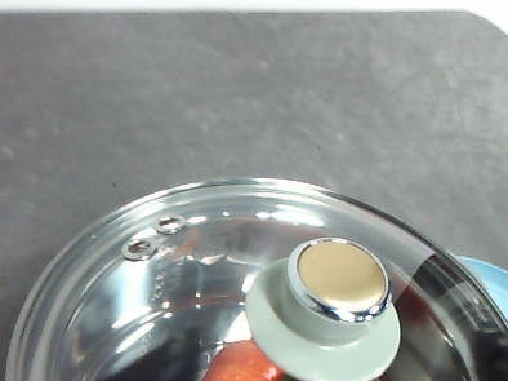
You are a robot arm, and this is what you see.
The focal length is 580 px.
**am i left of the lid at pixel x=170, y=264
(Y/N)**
N

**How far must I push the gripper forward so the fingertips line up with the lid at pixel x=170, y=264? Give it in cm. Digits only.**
18.5

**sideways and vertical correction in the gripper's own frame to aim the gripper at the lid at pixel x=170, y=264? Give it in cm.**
9.5 to the left, 6.3 down

